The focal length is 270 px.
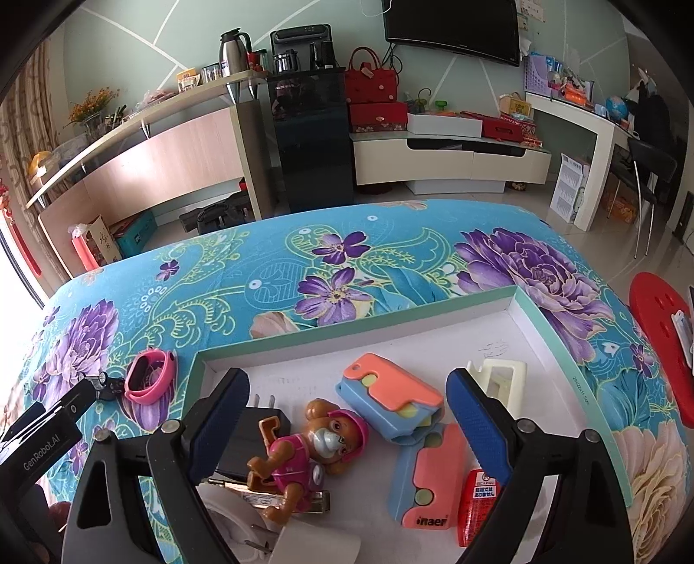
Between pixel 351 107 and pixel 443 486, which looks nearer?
pixel 443 486

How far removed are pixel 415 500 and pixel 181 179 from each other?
5.185 ft

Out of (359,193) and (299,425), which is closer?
(299,425)

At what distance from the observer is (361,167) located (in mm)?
1150

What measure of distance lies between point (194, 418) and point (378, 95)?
1471mm

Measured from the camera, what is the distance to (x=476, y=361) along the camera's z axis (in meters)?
0.19

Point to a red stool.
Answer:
[659,343]

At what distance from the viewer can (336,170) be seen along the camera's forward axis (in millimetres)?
1124

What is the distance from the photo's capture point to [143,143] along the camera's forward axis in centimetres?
91.7

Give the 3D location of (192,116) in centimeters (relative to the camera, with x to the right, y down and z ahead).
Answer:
(-86.6, -102.8, 105.2)

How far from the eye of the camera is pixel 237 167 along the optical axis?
1.18 meters

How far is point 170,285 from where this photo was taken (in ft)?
0.96

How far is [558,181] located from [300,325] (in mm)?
1769

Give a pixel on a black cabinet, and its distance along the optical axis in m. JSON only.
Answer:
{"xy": [312, 148], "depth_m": 1.031}

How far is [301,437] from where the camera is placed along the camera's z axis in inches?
5.20

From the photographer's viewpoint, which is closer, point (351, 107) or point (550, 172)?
point (351, 107)

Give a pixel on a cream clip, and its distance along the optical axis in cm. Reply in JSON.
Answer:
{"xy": [503, 382], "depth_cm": 15.2}

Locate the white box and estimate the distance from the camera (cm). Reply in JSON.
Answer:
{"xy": [529, 341], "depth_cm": 19.5}

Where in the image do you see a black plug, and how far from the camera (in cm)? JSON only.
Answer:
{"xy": [247, 438], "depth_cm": 14.1}

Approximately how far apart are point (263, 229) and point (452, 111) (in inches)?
62.54

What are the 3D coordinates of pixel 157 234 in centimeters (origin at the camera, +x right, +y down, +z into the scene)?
(-120.7, -40.7, 135.8)

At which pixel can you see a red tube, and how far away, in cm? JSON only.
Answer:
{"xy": [477, 508], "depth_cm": 10.1}

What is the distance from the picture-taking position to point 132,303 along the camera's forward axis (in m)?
0.28
